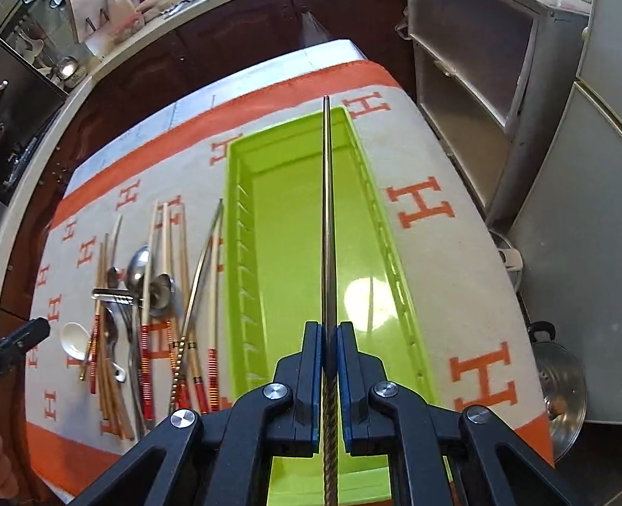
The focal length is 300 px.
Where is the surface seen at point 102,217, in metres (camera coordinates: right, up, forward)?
(-0.325, 0.057, 0.379)

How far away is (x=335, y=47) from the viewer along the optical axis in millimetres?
411

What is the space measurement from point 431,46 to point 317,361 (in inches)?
37.44

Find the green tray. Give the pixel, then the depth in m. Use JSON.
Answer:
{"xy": [236, 227], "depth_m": 0.236}

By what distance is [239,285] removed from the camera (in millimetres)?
214

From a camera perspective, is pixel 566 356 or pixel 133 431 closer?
pixel 133 431

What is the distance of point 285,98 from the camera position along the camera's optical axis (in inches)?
14.16

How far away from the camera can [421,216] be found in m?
0.232

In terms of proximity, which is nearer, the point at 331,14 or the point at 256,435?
the point at 256,435

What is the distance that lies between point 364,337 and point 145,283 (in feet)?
0.726

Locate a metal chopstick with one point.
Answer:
(327, 217)

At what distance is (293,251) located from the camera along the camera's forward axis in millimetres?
249

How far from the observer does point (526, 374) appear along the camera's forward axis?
0.155m

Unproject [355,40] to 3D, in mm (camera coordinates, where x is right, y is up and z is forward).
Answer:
(144, 734, 833)

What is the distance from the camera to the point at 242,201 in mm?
261

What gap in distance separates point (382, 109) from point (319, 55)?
0.668 ft

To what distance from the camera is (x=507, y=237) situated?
0.715m

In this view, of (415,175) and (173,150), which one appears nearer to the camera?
(415,175)

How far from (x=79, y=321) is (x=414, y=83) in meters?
1.267
